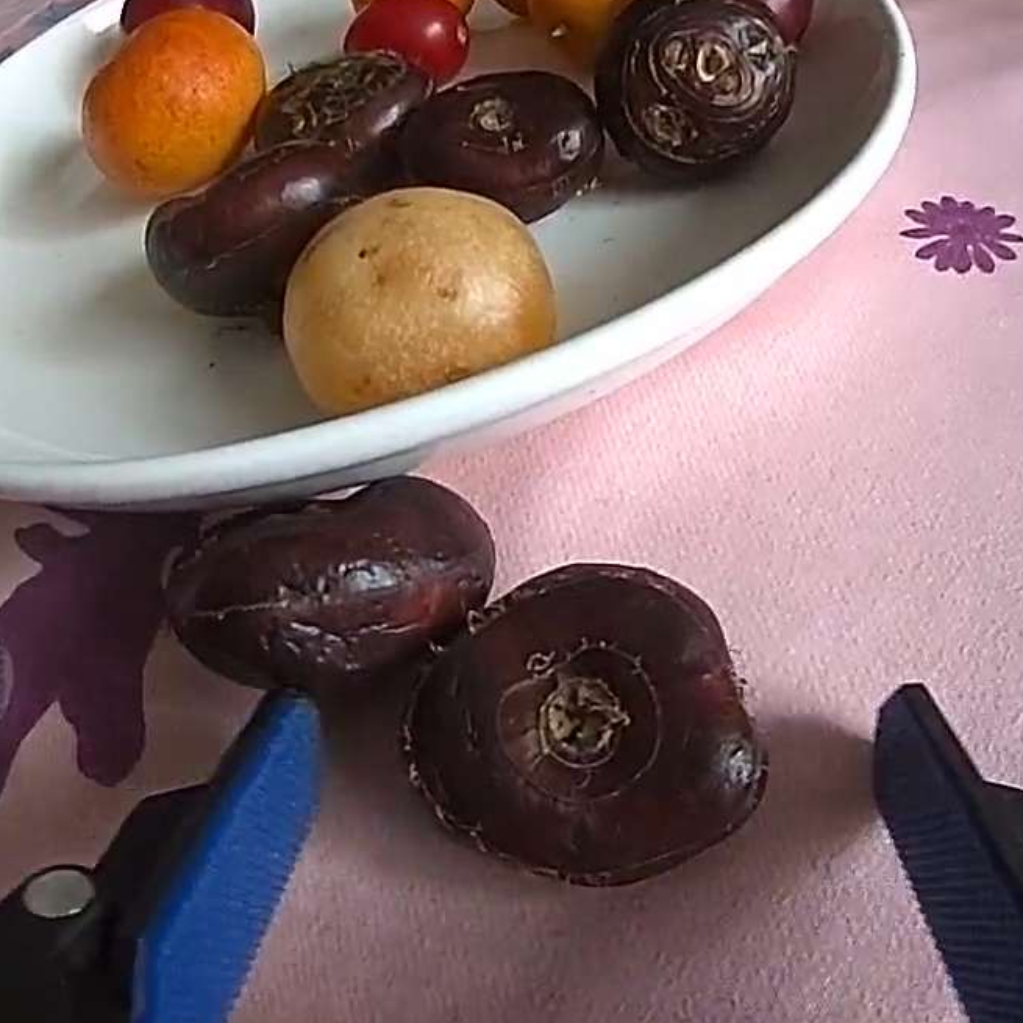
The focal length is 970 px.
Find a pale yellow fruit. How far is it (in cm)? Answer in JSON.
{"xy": [425, 288], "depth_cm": 13.3}
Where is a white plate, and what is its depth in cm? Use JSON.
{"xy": [10, 344], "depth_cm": 18.6}
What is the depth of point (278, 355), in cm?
17.3
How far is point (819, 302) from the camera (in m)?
0.178
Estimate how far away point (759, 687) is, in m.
0.131
